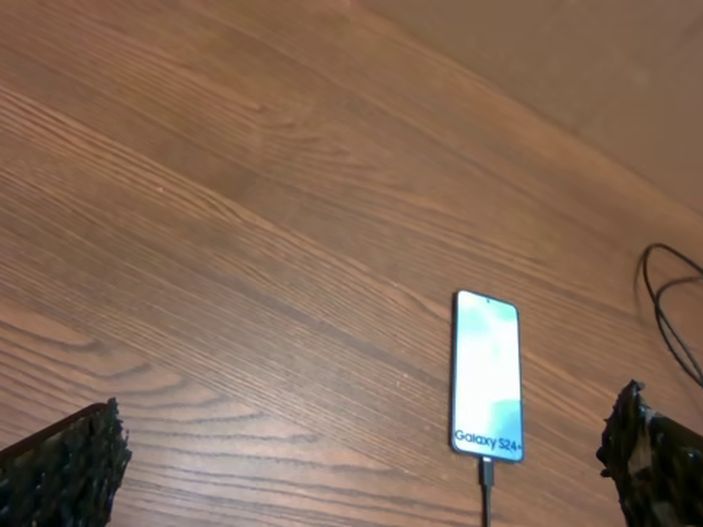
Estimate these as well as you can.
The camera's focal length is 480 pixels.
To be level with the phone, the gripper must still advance 296 mm.
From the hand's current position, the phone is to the right.
